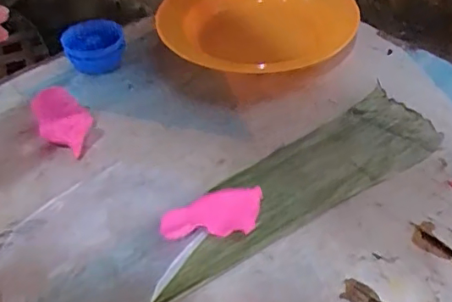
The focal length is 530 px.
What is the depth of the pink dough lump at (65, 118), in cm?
47.8
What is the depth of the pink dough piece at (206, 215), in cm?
41.7
